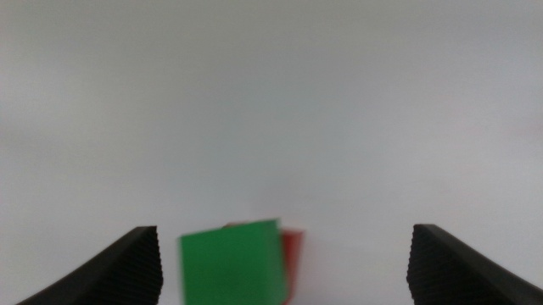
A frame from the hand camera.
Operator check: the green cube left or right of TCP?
The green cube? left.
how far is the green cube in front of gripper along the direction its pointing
It's 71 mm.
